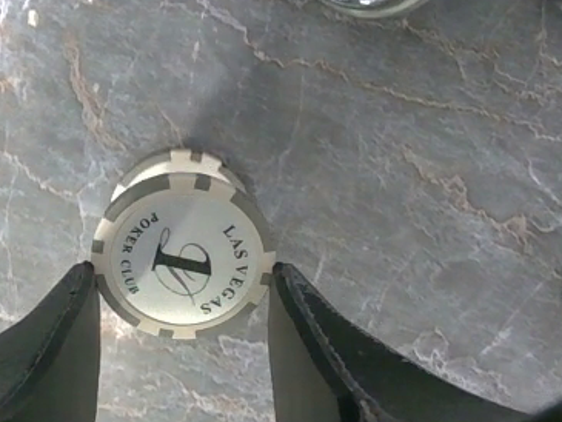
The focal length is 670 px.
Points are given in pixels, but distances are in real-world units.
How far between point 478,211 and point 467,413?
0.443ft

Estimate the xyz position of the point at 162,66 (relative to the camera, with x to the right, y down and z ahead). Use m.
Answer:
(-0.031, -0.037, 0.170)

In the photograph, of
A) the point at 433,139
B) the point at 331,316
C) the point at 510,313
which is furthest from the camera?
the point at 510,313

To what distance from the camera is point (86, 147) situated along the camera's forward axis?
6.84 inches

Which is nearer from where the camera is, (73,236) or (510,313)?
(73,236)

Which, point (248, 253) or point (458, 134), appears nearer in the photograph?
point (248, 253)

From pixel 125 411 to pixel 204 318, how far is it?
74 millimetres

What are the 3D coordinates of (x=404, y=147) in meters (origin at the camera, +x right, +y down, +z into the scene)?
(0.033, -0.018, 0.189)

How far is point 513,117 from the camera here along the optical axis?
7.54 inches

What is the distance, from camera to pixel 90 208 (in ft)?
0.590

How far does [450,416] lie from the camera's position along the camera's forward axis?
2.75 inches

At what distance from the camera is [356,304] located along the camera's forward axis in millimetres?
204

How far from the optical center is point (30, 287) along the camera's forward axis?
18.5cm

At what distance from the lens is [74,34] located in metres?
0.163

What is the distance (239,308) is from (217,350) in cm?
5.7

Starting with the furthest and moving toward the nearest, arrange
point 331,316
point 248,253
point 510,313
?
point 510,313 → point 248,253 → point 331,316

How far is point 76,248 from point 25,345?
0.095 meters

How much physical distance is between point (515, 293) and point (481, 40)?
78 mm

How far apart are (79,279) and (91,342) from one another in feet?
0.066

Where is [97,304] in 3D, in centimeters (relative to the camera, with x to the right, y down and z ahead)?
(-3.3, 1.7, 11.6)

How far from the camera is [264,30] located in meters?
0.171

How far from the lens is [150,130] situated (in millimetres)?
175

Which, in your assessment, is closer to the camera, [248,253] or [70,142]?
[248,253]
